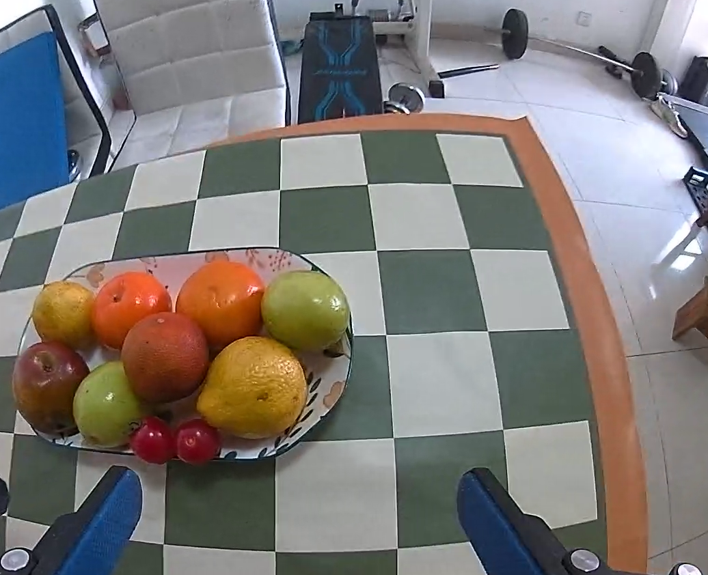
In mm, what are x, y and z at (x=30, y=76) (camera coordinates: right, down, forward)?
(-702, -532, 667)

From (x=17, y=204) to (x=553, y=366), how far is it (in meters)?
0.60

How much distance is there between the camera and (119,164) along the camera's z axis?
2.757ft

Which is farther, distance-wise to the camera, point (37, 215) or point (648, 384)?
point (648, 384)

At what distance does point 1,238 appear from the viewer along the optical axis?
368mm

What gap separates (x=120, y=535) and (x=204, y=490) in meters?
0.18

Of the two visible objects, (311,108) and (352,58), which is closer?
(311,108)

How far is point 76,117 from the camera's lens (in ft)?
2.79

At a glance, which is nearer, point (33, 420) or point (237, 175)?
point (33, 420)

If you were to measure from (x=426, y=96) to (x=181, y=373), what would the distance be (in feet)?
5.64

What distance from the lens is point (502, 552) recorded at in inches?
3.18

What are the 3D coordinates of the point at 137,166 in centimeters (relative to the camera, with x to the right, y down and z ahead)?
(-23.0, -14.1, 40.5)

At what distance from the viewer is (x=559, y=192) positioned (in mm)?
382

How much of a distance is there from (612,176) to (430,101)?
0.81 m

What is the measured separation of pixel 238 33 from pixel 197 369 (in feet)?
2.94

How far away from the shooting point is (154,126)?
91.1cm

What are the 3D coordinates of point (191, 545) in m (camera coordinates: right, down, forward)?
(-0.105, 0.170, 0.226)

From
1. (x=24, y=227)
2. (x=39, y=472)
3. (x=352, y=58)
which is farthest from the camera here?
(x=352, y=58)

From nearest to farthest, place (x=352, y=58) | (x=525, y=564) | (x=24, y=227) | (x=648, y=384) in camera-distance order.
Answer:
(x=525, y=564)
(x=24, y=227)
(x=648, y=384)
(x=352, y=58)

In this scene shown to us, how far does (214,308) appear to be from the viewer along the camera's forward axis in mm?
256

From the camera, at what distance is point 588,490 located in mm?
247

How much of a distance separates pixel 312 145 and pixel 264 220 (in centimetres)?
10.4

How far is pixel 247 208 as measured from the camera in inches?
14.45
